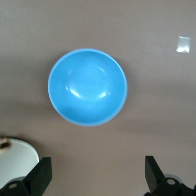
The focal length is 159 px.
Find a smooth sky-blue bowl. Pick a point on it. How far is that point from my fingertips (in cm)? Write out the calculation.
Where the fingertips would meet: pixel (99, 159), depth ≈ 16.4 cm
Smooth sky-blue bowl: pixel (87, 86), depth ≈ 31.5 cm
Forward = object depth − fingertip depth = 31.5 − 16.4 = 15.1 cm
Right of the fingertips ≈ -3.2 cm
Down from the fingertips ≈ -8.8 cm
Distance = √(forward² + right² + down²) = √(15.1² + (-3.2)² + (-8.8)²) = 17.8 cm
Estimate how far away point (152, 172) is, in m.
0.121
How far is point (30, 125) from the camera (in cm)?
33.3
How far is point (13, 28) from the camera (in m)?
0.283
